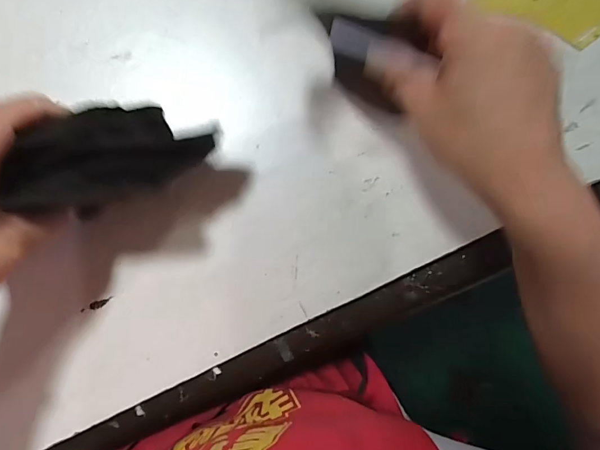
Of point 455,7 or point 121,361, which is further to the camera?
point 121,361

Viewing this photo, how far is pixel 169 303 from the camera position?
32.6cm

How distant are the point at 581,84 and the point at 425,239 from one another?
0.171 m

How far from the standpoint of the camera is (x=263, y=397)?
32.6 cm

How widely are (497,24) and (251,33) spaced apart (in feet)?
0.627

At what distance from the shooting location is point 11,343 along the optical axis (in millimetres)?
316

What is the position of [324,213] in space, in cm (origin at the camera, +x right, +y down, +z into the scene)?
(1.9, -1.0, 32.9)

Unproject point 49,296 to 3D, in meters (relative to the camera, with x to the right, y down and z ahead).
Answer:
(-0.203, 0.058, 0.314)

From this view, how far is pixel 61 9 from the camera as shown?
1.036 ft

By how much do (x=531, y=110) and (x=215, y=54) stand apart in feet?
0.766

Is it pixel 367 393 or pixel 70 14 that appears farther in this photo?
pixel 367 393

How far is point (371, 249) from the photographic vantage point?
330mm

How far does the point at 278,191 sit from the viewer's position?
328 millimetres

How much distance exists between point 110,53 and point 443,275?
1.066 feet

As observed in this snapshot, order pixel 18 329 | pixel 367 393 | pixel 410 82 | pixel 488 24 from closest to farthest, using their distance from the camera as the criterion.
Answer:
pixel 488 24 < pixel 410 82 < pixel 18 329 < pixel 367 393

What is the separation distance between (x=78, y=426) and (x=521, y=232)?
35.2cm

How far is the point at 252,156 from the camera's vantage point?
32.5 cm

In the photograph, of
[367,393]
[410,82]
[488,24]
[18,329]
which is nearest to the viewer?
[488,24]

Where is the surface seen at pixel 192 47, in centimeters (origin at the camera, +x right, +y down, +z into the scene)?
(-8.9, -14.6, 32.7)

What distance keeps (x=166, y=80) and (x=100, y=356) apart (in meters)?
0.231

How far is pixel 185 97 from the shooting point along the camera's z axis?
1.052 feet

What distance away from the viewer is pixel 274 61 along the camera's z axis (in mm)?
326

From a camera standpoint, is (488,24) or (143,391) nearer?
(488,24)
